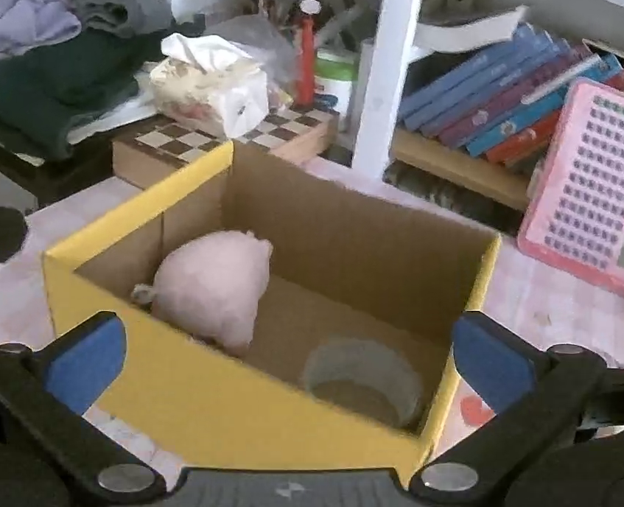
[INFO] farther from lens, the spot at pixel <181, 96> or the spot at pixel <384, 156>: The spot at pixel <384, 156>.
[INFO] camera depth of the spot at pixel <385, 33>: 605mm.
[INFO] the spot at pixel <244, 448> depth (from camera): 293mm.
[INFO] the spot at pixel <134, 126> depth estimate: 632mm.
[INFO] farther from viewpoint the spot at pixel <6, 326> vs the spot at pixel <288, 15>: The spot at pixel <288, 15>.
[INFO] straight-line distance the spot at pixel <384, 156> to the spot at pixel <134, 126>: 316mm.
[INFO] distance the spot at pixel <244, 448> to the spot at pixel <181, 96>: 419mm.
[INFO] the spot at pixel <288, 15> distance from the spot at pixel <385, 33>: 330mm.
